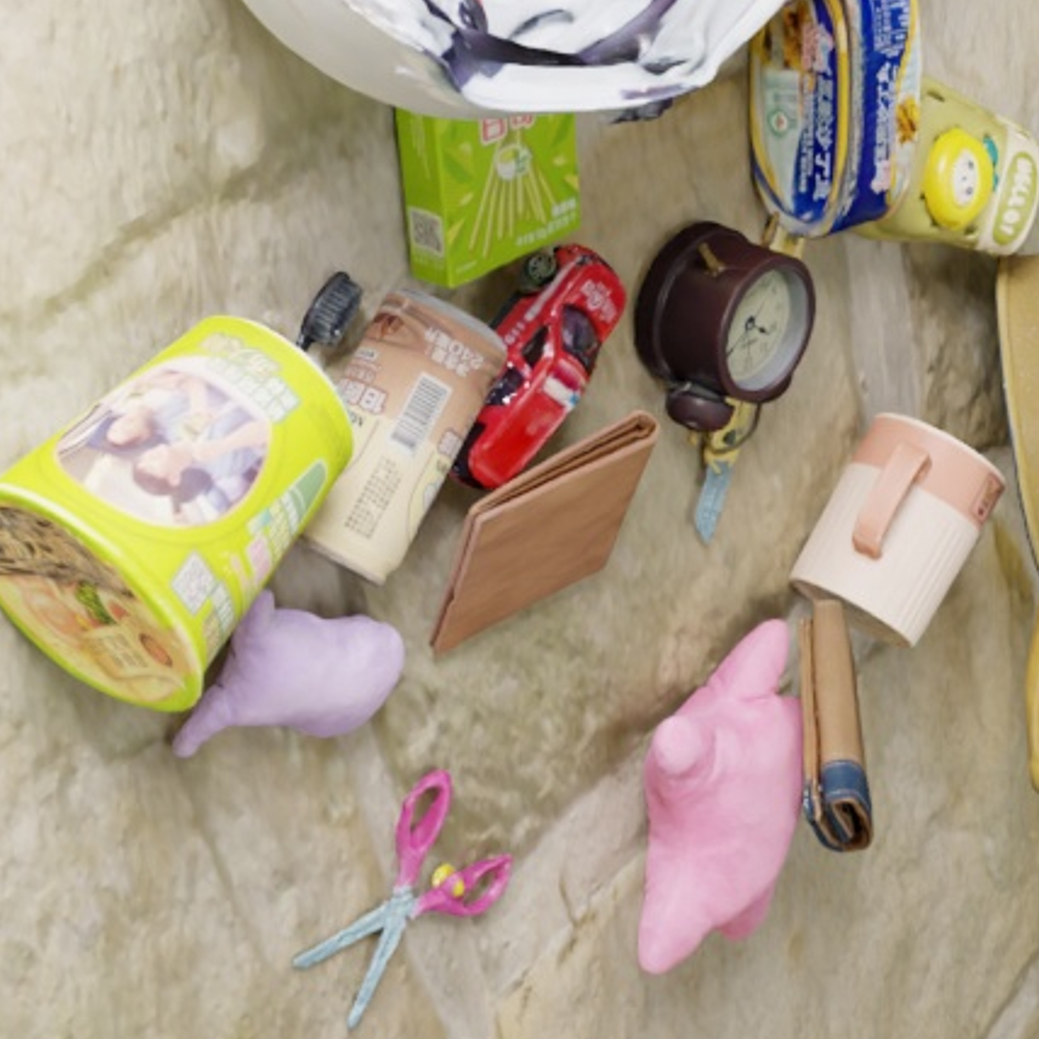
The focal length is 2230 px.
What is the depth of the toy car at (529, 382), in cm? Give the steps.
Opposite edges: (596, 250), (477, 489)
Physical span ≈ 11.8 cm
Apparent span = √((596 - 477)² + (489 - 250)²) = 267 px
Distance = focal length · physical span / apparent span = 2230 · 11.8 / 267 = 98.6 cm
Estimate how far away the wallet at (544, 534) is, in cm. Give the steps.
Opposite edges: (647, 412), (436, 654)
Physical span ≈ 14.8 cm
Apparent span = √((647 - 436)² + (654 - 412)²) = 321 px
Distance = focal length · physical span / apparent span = 2230 · 14.8 / 321 = 102.8 cm
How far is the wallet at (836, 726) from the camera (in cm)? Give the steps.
Opposite edges: (826, 599), (840, 853)
Physical span ≈ 13.7 cm
Apparent span = √((840 - 826)² + (853 - 599)²) = 254 px
Distance = focal length · physical span / apparent span = 2230 · 13.7 / 254 = 120.3 cm
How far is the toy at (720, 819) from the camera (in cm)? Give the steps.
Opposite edges: (756, 625), (743, 937)
Physical span ≈ 16.7 cm
Apparent span = √((756 - 743)² + (937 - 625)²) = 312 px
Distance = focal length · physical span / apparent span = 2230 · 16.7 / 312 = 119.4 cm
